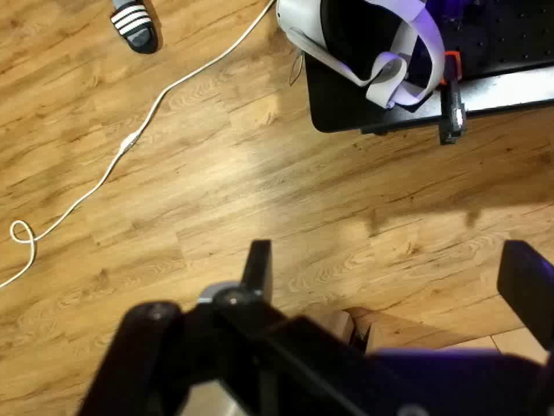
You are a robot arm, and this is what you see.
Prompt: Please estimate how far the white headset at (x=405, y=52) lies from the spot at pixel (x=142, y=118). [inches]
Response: 46.2 in

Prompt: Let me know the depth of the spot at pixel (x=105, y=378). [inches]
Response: 3.5 in

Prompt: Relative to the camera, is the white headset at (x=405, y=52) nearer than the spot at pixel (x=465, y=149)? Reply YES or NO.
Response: YES

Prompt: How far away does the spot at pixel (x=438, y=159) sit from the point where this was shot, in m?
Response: 1.247 m

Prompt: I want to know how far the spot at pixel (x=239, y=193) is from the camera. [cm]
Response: 142.0 cm

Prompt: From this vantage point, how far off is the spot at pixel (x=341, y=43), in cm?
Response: 51.8 cm

